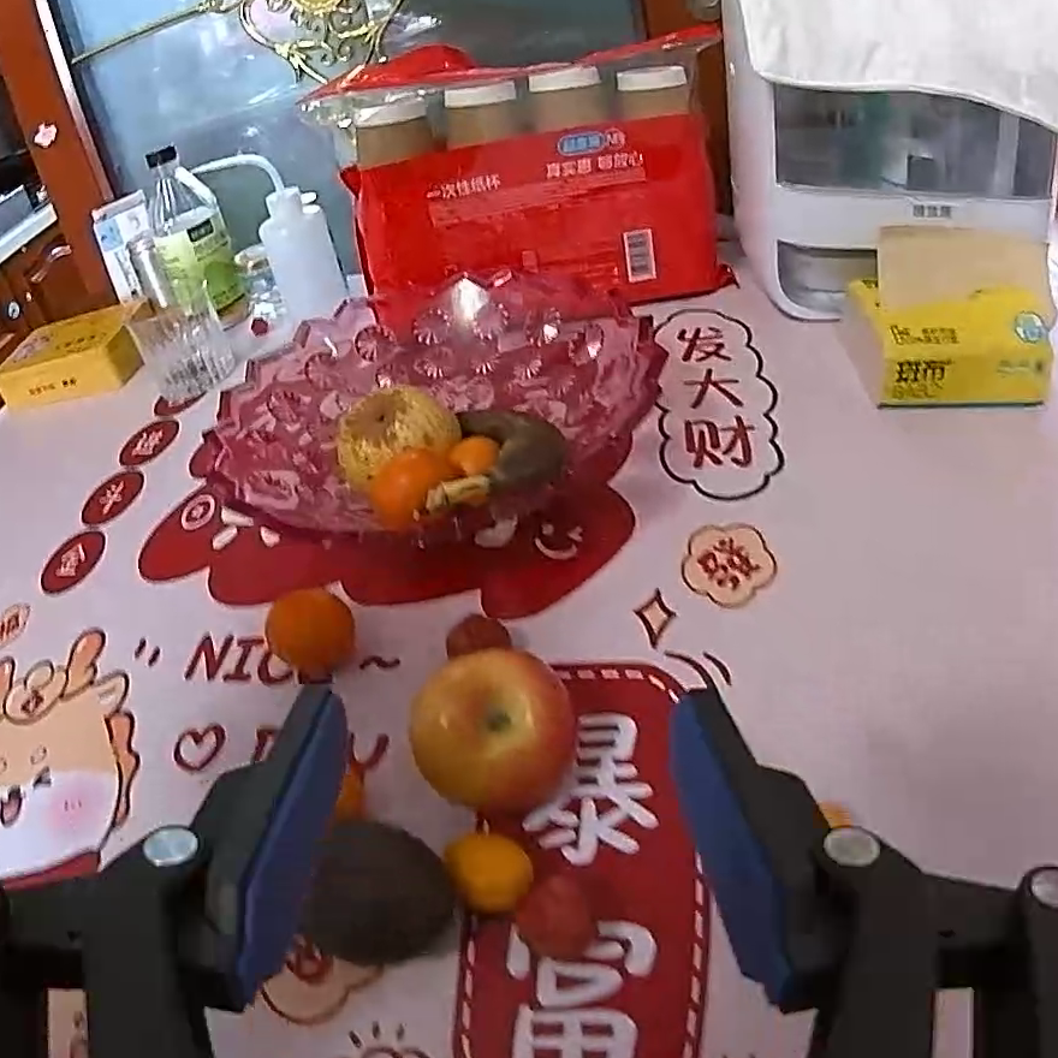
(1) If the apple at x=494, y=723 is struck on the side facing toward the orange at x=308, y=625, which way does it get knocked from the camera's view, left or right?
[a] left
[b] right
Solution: b
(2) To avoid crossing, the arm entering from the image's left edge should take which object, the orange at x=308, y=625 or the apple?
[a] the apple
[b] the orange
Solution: b
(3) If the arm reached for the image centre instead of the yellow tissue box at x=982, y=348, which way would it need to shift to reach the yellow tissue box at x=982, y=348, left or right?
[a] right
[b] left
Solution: a
